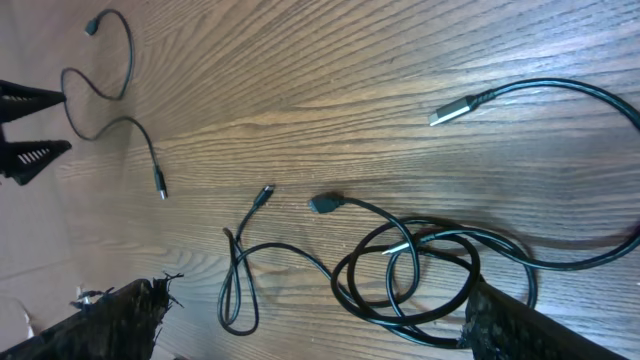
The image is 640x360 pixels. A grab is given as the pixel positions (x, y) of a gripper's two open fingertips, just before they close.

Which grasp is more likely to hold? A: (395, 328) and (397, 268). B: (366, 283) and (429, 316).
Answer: A

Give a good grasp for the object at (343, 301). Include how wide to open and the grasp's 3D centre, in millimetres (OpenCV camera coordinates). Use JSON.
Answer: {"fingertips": [[330, 258], [466, 320]], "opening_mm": 90, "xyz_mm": [45, 66, 200]}

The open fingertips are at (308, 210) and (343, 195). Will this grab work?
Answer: No

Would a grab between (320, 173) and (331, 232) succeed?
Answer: Yes

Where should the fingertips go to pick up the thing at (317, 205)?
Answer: [[327, 184], [331, 222]]

